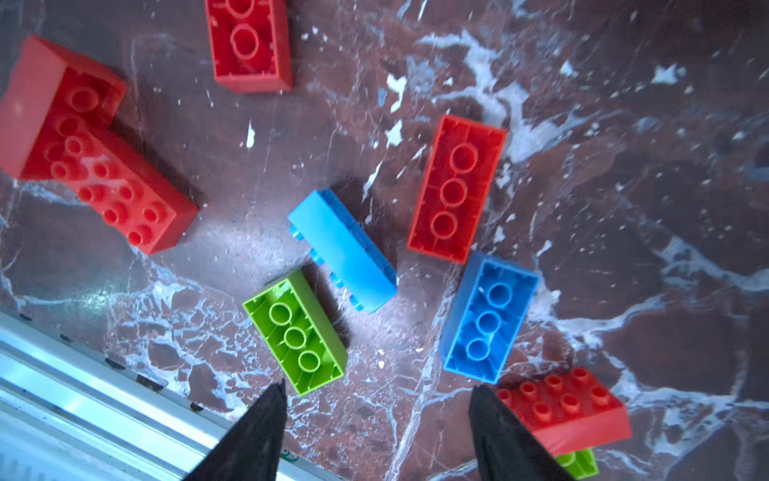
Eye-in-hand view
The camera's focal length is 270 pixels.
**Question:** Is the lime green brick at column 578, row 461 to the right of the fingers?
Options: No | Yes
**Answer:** Yes

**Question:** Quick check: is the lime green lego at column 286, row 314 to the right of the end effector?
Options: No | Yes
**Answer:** No

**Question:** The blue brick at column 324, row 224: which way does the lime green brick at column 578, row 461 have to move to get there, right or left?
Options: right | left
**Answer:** left

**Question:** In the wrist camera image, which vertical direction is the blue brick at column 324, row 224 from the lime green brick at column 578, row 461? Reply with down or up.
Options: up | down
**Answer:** up

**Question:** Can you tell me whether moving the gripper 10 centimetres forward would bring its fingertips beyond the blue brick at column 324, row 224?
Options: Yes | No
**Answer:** Yes

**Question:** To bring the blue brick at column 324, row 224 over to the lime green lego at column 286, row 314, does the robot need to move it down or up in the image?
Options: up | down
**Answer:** down

